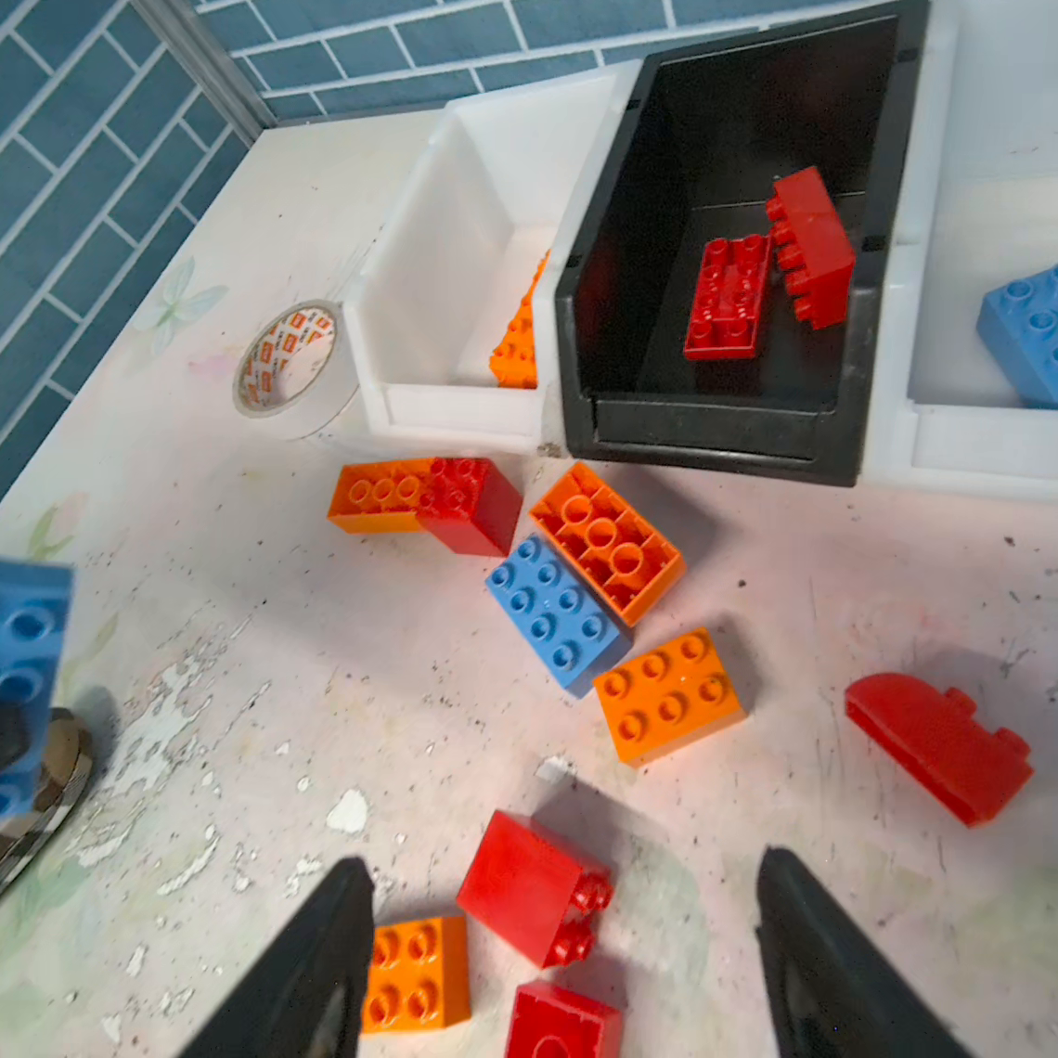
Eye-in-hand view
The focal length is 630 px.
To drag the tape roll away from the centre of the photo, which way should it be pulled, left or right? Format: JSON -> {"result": "left"}
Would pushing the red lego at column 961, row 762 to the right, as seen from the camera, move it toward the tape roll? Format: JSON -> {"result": "no"}
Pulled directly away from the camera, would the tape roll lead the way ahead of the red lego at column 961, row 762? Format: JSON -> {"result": "yes"}
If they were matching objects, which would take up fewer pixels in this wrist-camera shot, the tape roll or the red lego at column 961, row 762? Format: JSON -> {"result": "the tape roll"}
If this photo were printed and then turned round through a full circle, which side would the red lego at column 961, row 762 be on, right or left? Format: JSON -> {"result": "right"}
